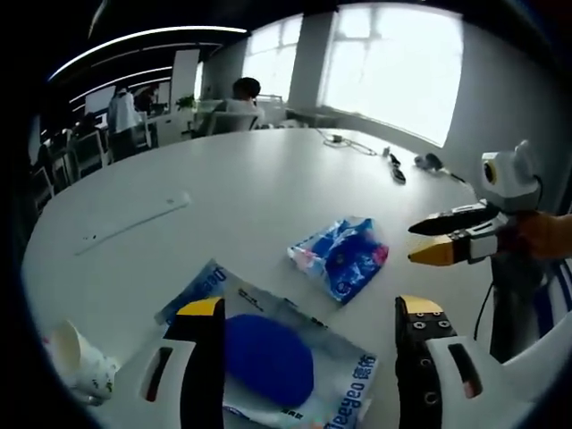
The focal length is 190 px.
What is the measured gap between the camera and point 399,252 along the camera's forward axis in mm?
297

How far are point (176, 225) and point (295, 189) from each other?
0.266 metres

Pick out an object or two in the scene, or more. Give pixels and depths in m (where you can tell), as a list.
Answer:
- white desk (232, 180): 0.428 m
- crumpled white paper cup (79, 362)
- blue tissue pack (341, 257): 0.248 m
- long white strip (134, 217)

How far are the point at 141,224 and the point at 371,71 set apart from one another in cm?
253.4

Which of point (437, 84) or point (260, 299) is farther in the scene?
point (437, 84)

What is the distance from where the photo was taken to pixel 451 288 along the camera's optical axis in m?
0.235

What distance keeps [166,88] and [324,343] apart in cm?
593.6

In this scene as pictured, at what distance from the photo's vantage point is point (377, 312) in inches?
7.92

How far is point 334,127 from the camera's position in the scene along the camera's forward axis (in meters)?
2.136

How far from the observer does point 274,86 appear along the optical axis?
2715 millimetres

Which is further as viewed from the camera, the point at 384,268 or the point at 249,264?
the point at 384,268

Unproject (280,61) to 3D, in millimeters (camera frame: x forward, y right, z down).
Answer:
(2416, -420, -2768)

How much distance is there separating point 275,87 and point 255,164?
310.5 cm

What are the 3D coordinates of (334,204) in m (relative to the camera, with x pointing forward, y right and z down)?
(0.398, 0.065, -0.034)

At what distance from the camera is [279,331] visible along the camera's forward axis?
0.161m

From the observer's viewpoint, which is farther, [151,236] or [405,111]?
[405,111]

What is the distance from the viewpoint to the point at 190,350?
0.050 m

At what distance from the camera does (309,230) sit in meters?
0.314
